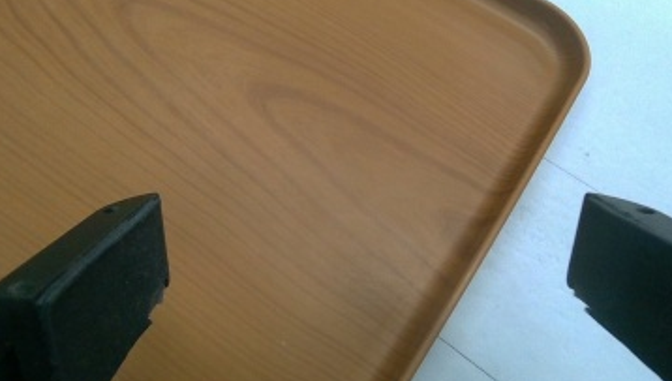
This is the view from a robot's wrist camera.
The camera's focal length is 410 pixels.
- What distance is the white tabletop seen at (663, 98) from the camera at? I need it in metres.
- Maybe 0.206 m.
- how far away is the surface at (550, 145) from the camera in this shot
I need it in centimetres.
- Close to 19.2 cm.
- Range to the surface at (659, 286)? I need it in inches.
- Looks like 3.0 in.
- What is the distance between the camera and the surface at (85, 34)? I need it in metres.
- Its depth is about 0.189 m.
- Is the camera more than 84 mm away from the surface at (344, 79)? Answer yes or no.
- Yes
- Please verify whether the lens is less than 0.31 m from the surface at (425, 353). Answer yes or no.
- Yes
